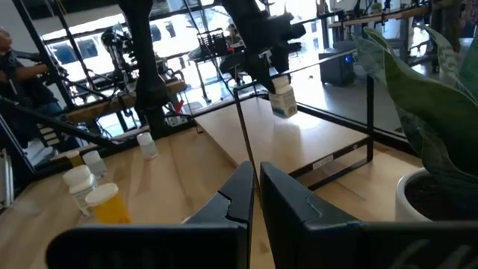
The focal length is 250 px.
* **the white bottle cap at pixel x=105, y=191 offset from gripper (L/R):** 21 cm to the left
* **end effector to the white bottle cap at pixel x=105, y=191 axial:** 21 cm
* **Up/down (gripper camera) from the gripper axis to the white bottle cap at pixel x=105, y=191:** Down
